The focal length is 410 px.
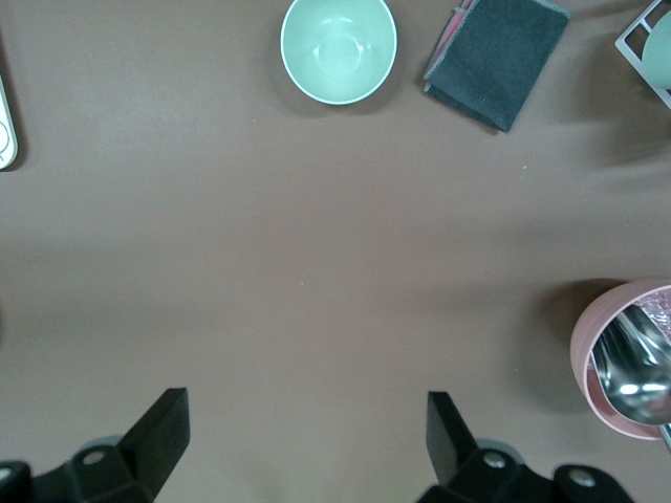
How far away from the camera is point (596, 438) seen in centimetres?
58.7

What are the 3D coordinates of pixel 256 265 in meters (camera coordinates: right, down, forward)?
(-0.107, 0.016, 0.529)

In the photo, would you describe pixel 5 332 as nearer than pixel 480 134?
No

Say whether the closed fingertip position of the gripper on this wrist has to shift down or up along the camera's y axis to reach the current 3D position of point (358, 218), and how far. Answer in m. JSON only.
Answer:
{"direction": "up", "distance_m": 0.103}

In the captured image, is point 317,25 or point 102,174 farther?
point 102,174

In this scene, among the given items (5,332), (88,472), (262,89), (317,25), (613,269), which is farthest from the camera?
(5,332)

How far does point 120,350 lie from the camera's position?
56.3cm

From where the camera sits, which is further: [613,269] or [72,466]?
[613,269]

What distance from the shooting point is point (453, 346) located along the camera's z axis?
554mm

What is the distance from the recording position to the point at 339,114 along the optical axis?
1.582 feet

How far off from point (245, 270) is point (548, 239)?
0.392 m

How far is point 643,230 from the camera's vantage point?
20.10 inches

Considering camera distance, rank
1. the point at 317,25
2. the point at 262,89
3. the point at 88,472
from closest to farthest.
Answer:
the point at 88,472
the point at 317,25
the point at 262,89

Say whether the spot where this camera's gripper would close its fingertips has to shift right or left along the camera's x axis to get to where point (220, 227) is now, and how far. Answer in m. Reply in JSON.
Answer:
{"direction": "left", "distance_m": 0.139}

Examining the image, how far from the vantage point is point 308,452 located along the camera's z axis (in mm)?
600

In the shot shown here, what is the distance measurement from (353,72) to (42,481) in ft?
1.490

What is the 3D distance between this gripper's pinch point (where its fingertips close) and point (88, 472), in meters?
0.082

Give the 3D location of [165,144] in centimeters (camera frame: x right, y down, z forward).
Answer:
(-21.1, -13.3, 49.3)

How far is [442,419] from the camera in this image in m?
0.126

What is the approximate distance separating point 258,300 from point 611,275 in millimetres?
465

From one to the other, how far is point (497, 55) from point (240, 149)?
1.031ft

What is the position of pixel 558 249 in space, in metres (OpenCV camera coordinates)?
(0.283, -0.004, 0.519)

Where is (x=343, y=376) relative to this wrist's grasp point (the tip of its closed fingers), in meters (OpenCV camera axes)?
(0.018, 0.113, 0.404)

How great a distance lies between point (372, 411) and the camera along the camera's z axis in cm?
58.1

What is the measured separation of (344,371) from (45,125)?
19.37 inches

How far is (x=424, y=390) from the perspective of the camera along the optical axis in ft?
1.875

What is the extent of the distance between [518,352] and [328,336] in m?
0.262
